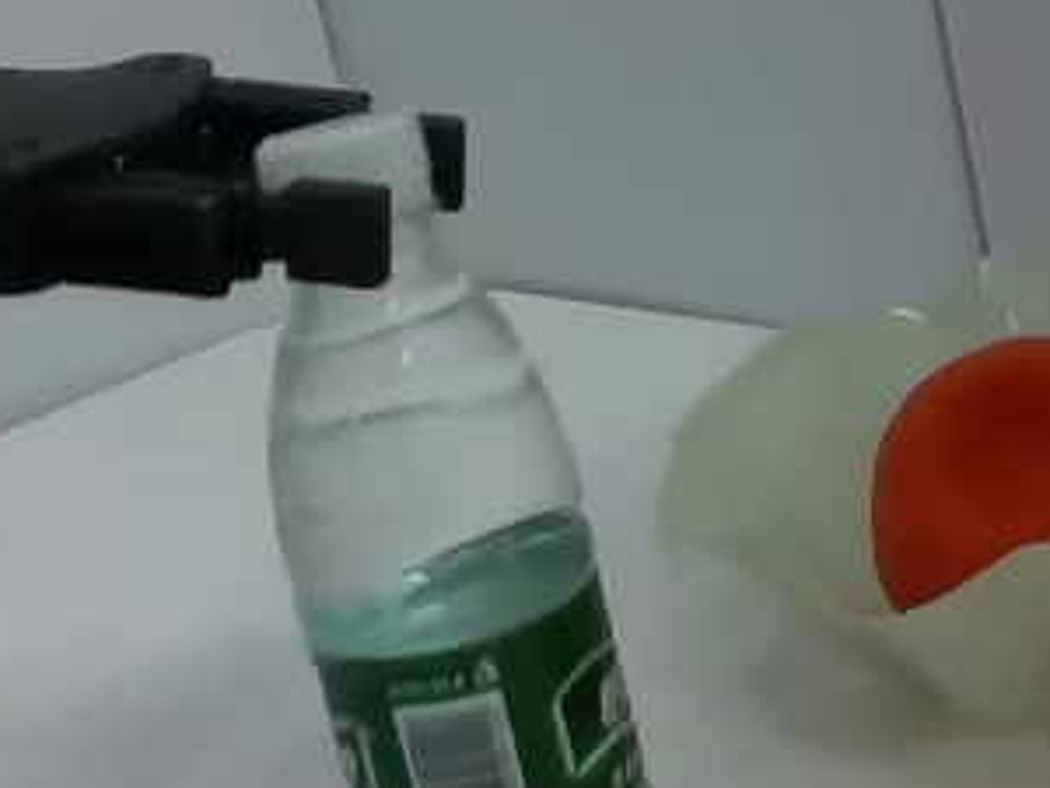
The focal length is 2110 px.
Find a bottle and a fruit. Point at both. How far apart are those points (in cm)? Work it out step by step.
Bottle: pixel (425, 464), depth ≈ 39.1 cm
Fruit: pixel (1037, 439), depth ≈ 48.7 cm
Offset across the image ≈ 13.8 cm
Depth offset = 48.7 − 39.1 = 9.6 cm
Total distance = √(offset across the image² + depth offset²) = √(13.8² + 9.6²) = 16.8 cm
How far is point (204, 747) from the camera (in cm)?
57.3
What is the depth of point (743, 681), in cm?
53.3
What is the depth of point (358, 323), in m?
0.391
